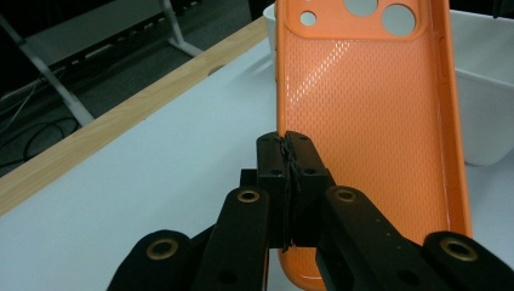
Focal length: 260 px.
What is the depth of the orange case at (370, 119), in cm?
9.5
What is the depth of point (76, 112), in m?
1.423
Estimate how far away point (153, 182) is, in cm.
28.6
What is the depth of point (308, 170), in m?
0.073
